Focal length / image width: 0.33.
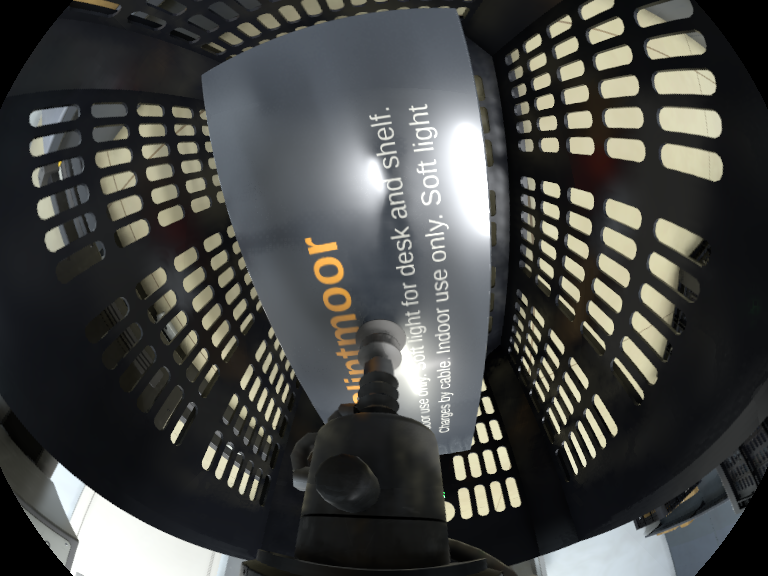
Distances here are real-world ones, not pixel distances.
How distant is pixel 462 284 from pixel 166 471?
221 mm

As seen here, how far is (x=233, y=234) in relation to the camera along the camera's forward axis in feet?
0.971

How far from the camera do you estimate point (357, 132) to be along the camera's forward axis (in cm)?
8.0

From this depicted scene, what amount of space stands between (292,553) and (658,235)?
0.728m

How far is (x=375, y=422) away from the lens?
61 millimetres

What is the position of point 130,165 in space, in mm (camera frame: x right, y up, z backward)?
(-174, 84, -98)

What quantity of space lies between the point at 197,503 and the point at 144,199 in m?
0.227

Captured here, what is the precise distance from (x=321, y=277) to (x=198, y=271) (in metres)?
0.337

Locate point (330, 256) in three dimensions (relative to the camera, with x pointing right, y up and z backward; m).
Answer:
(-0.022, 0.013, -0.103)

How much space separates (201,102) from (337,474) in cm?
30.6

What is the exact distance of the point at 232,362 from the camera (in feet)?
0.676

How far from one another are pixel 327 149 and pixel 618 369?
0.728 feet

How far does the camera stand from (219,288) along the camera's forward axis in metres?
0.204

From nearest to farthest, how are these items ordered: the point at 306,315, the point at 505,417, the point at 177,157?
1. the point at 306,315
2. the point at 177,157
3. the point at 505,417

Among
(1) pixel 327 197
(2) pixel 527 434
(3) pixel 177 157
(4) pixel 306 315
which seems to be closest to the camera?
(1) pixel 327 197

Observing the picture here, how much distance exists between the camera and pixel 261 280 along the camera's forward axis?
0.109m

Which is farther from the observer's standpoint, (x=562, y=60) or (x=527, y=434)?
(x=527, y=434)

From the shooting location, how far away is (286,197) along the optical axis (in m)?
0.091

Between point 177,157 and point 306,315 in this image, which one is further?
point 177,157

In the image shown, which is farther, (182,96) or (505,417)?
(505,417)

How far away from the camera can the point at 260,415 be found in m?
0.229

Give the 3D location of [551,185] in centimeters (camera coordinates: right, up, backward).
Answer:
(21.3, 13.0, -25.8)

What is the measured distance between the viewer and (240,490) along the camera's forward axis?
955 millimetres
